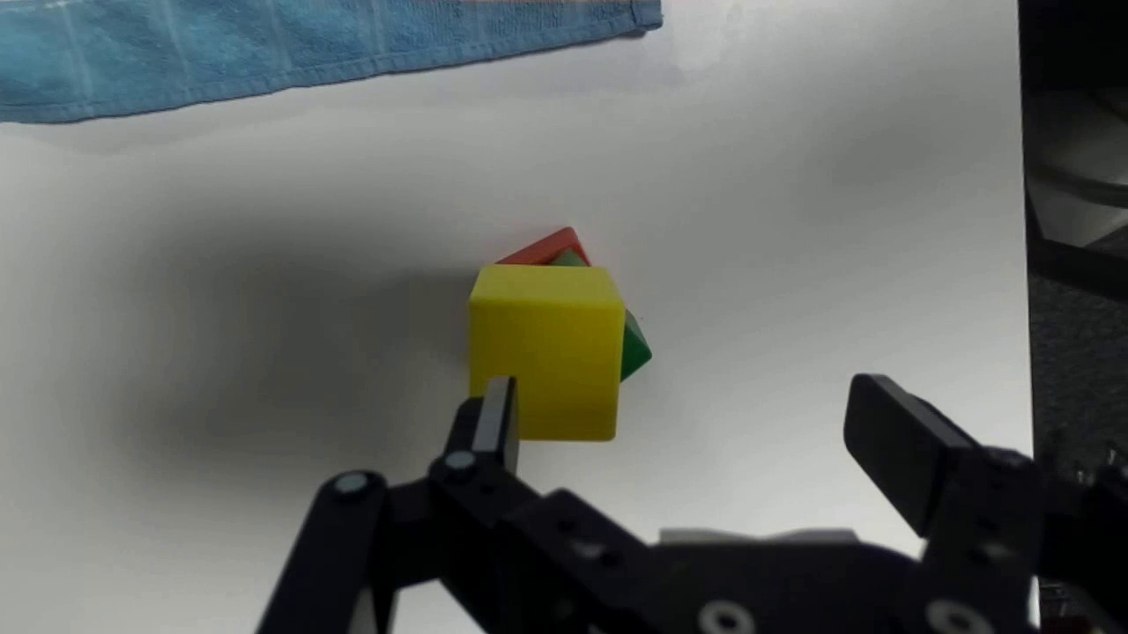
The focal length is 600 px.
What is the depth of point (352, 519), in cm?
9.8
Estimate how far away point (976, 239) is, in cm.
33.7
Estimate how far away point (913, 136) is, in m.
0.320
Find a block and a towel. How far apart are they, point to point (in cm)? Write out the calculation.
Block: pixel (546, 309), depth: about 18.6 cm
Towel: pixel (103, 58), depth: about 29.8 cm
Difference in the image plane: about 25.3 cm
Depth difference = 29.8 - 18.6 = 11.2 cm
Distance = sqrt(difference in the image plane^2 + depth difference^2) = sqrt(25.3^2 + 11.2^2) = 27.7 cm
